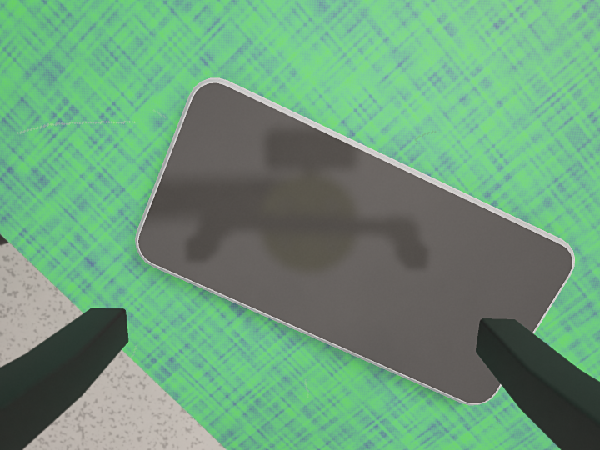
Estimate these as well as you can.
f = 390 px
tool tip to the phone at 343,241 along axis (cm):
4.1
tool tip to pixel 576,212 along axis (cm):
4.8
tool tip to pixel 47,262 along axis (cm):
5.0
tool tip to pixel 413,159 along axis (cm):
5.0
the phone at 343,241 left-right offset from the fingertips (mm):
right: 15
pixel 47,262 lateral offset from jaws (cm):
left: 10.2
